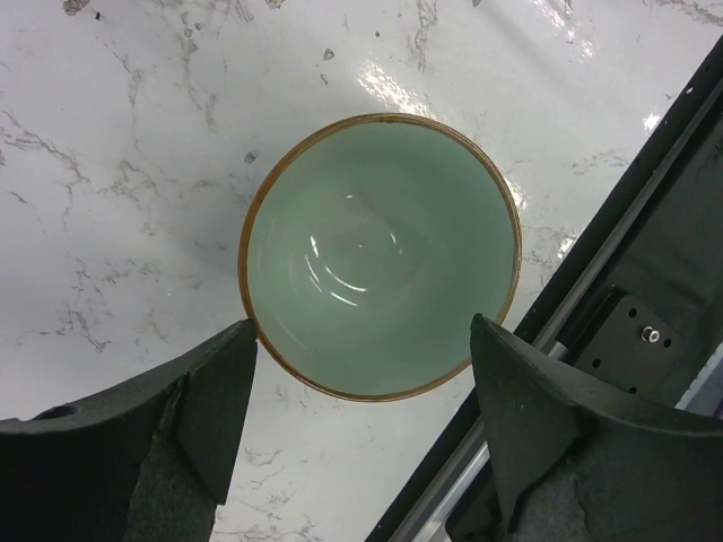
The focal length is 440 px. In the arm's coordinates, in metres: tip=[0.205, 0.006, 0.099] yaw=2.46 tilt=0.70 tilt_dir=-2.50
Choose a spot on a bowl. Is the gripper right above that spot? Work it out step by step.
Bowl: at (380, 236)
Spot straight below the gripper: (334, 280)
Offset right in the picture: about 0.023 m
Offset up in the picture: about 0.020 m
Picture right, in the arm's axes = (cos(yaw), sin(yaw)) = (cos(2.46), sin(2.46)) = (-0.777, 0.630)
Picture up, in the arm's axes = (-sin(yaw), cos(yaw)) = (-0.630, -0.777)
Move = offset right * picture right + offset up * picture up = 0.023 * (-0.777, 0.630) + 0.020 * (-0.630, -0.777) = (-0.030, -0.001) m
New position = tip + move = (0.205, 0.006) + (-0.030, -0.001) = (0.175, 0.005) m
Distance to move = sqrt((-0.030)^2 + (-0.001)^2) = 0.030 m
Lined up (within 0.02 m)? 0.030 >= 0.02, so no
